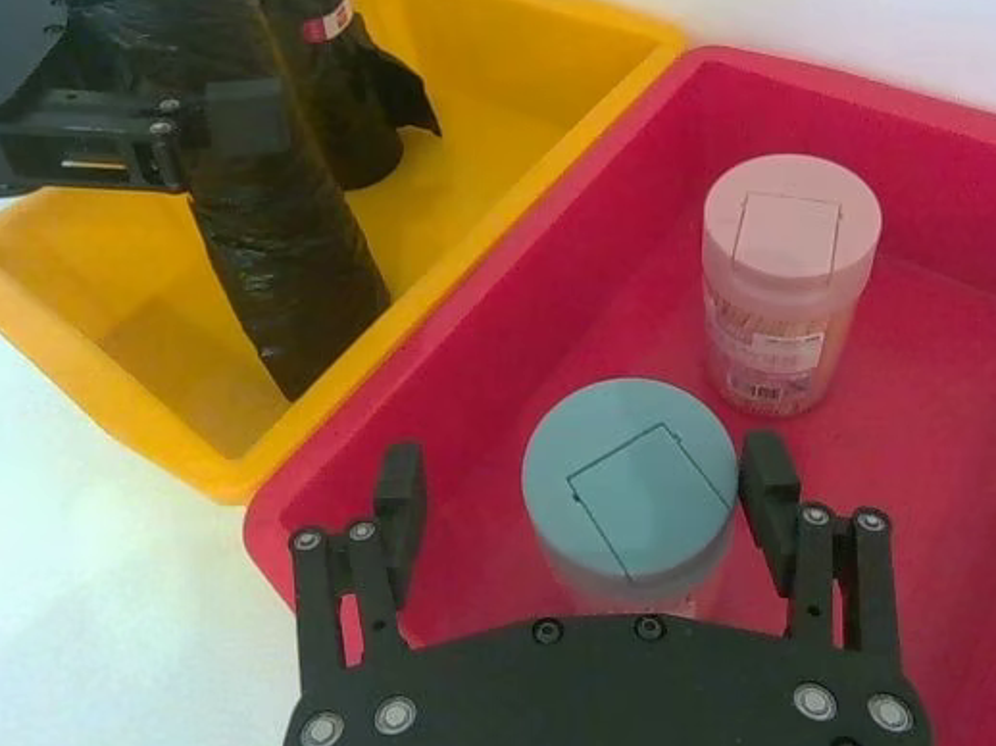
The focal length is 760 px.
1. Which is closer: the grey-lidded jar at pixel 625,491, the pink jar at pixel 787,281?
The grey-lidded jar.
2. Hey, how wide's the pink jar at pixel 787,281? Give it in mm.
Approx. 47 millimetres.
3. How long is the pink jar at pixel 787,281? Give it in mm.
Approx. 86 millimetres.
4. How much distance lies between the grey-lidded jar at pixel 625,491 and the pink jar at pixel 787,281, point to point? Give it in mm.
Approx. 76 millimetres.
